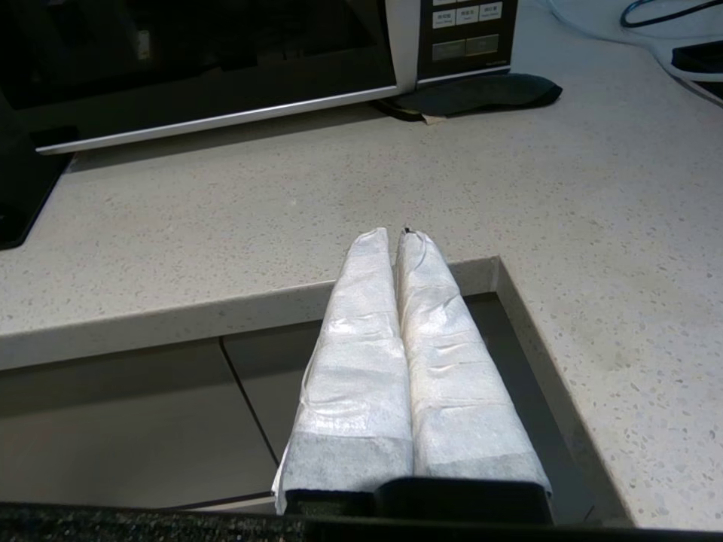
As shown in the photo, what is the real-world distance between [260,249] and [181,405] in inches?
7.59

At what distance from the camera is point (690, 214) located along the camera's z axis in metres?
0.374

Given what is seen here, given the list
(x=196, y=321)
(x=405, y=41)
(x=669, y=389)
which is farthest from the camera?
(x=405, y=41)

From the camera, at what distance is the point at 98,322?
345 millimetres

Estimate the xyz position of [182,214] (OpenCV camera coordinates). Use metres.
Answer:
(-0.161, -0.050, 0.428)

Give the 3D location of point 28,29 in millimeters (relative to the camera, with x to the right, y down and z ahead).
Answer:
(-285, -206, 399)

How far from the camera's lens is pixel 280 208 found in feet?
1.383

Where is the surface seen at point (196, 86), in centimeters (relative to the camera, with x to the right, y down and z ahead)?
(-15.8, -17.6, 45.6)

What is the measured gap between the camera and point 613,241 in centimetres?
36.1

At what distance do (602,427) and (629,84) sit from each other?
1.385 feet

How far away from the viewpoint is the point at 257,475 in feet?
1.892

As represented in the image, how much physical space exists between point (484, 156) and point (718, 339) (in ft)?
0.786

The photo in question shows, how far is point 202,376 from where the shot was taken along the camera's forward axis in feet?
1.447

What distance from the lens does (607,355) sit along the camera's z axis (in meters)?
0.292

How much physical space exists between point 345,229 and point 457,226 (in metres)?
0.089

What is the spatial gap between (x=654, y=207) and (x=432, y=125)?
0.219m

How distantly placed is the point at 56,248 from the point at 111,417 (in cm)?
17.1

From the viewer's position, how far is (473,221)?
38.9cm

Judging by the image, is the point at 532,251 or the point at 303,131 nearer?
the point at 532,251

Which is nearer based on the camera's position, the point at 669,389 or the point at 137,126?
the point at 669,389

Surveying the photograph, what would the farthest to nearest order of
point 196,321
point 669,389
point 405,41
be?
1. point 405,41
2. point 196,321
3. point 669,389

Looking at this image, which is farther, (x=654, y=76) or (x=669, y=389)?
(x=654, y=76)

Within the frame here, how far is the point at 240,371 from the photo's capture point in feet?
1.453
